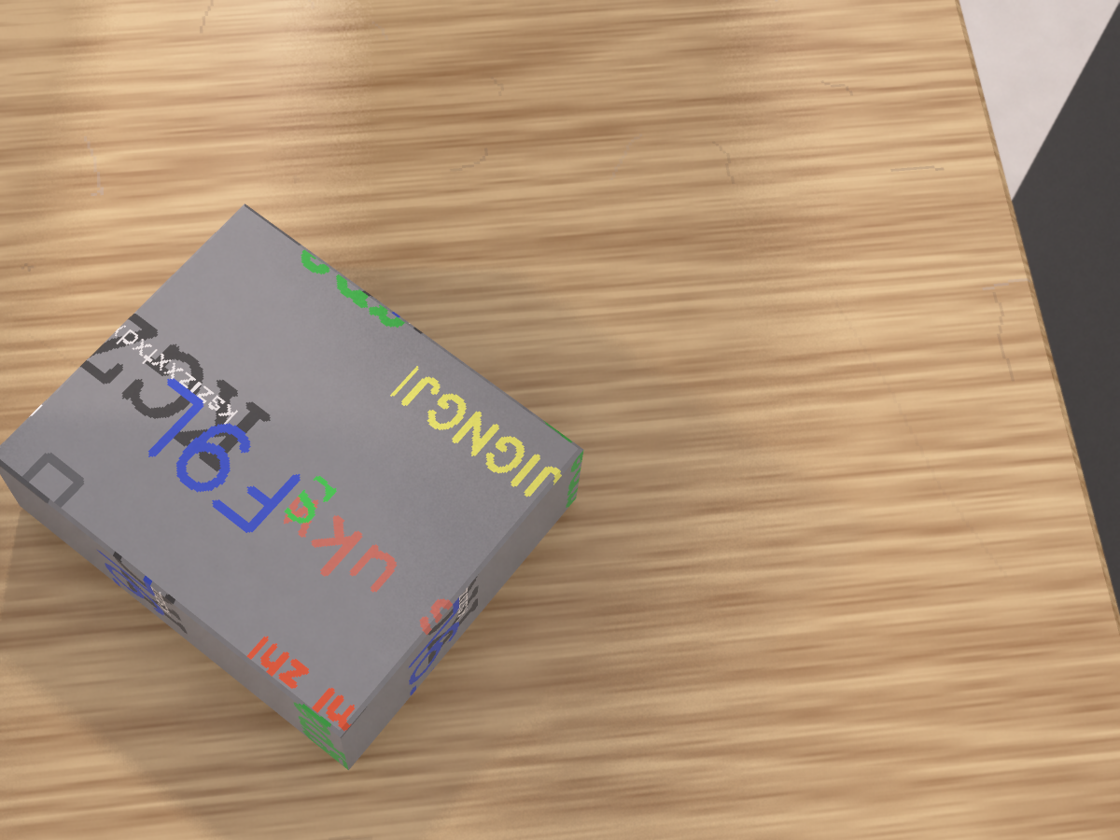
closer to camera (the spot at pixel (682, 25) vs the box at (293, 480)): the box at (293, 480)
range to the spot at pixel (45, 479): 33 centimetres
the spot at pixel (426, 552) depth estimate: 33 centimetres
the spot at pixel (401, 399) z distance from camera: 34 centimetres
Euclidean the spot at pixel (721, 469)–the spot at pixel (401, 399): 7 centimetres
measured depth of the spot at pixel (401, 524): 33 centimetres
